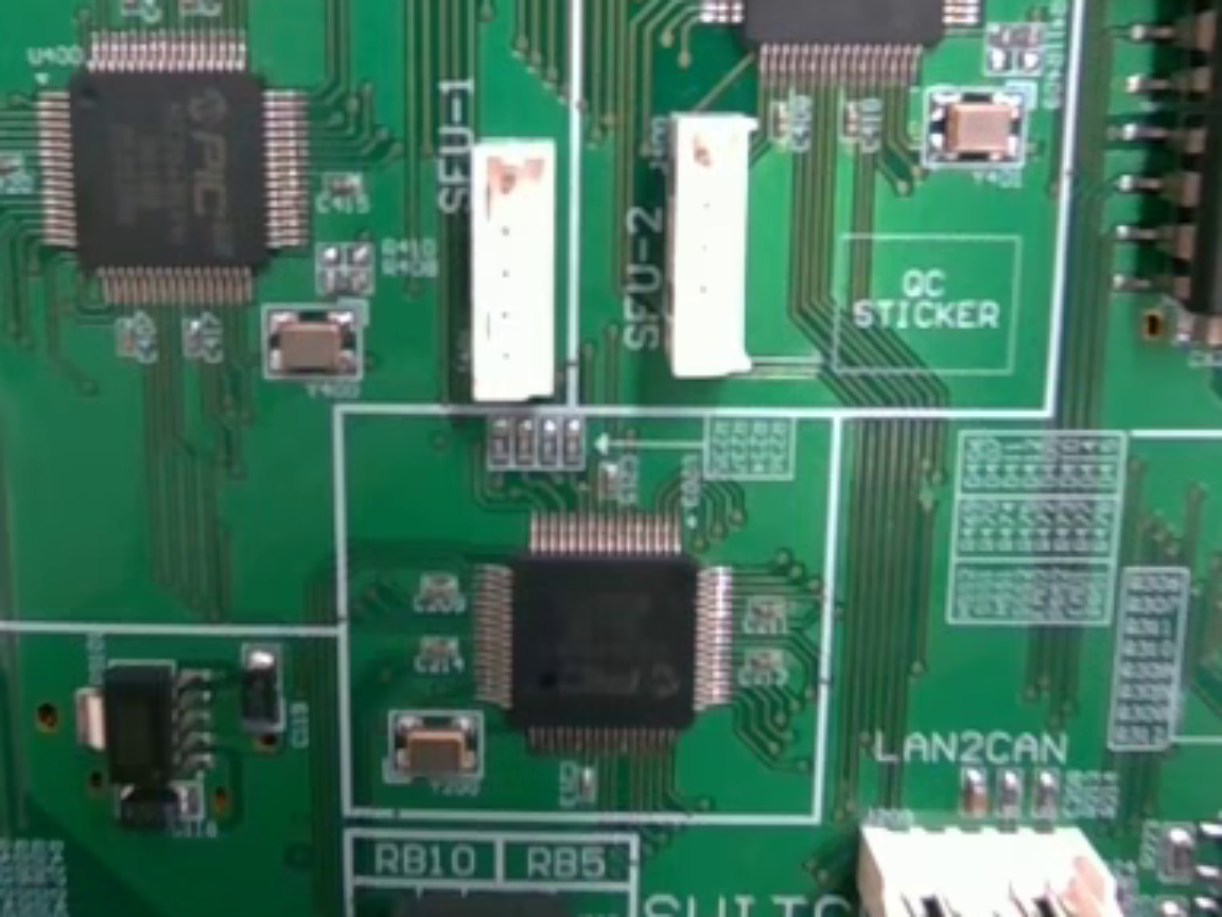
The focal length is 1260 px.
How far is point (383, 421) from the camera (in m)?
0.066
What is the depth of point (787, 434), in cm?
6.6
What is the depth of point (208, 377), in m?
0.066
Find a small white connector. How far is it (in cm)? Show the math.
Pixel: (934, 896)
Edges: (859, 892), (1117, 896)
Span in the image = √((1117 − 859)² + (896 − 892)²) = 258 px
Physical span ≈ 1.3 cm
Depth = focal length × physical span ÷ span in the image = 1260 × 1.3 ÷ 258 = 6.3 cm
